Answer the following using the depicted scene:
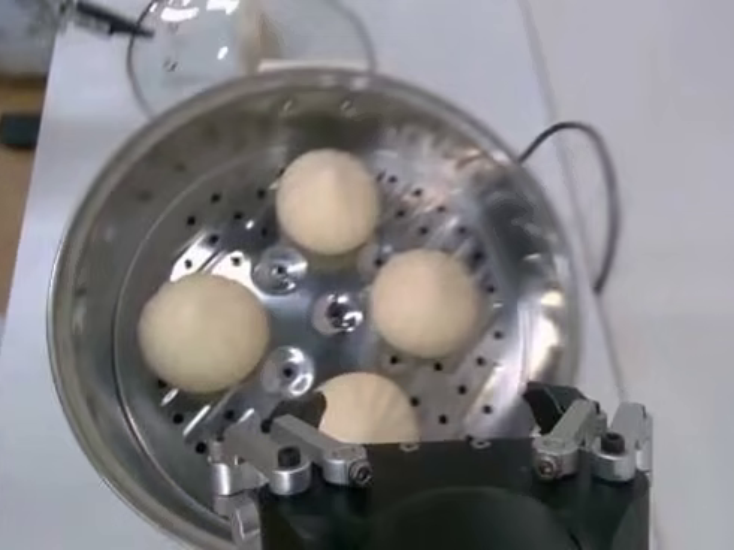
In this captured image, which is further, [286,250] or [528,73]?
[528,73]

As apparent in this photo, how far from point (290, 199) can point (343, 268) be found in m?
0.063

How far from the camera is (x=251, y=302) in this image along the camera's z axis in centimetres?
30.5

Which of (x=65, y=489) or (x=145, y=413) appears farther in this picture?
(x=65, y=489)

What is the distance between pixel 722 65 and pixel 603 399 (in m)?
0.332

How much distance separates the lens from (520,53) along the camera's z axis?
2.149 feet

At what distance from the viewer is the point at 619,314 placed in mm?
505

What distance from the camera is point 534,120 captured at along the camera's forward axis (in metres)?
0.620

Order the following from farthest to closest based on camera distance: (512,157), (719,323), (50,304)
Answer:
(719,323)
(512,157)
(50,304)

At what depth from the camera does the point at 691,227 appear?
0.404 m

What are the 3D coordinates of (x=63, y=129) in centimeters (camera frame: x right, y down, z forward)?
(-32.2, -15.5, 54.7)

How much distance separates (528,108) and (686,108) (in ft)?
0.786

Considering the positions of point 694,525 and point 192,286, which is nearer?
point 192,286

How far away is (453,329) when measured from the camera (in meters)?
0.309

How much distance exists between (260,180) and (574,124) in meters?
0.386

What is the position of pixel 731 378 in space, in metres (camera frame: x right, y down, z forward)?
(0.293, 0.083, 0.371)

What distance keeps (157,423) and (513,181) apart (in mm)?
272

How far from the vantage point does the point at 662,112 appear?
17.07 inches

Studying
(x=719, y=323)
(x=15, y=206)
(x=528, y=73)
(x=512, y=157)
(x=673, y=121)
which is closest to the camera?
(x=512, y=157)

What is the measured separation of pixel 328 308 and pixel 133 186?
0.143m

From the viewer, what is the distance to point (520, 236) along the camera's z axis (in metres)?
0.333

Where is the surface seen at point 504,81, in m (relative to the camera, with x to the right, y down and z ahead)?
(0.180, -0.253, 0.635)

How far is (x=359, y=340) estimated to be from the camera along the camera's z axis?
1.120 feet
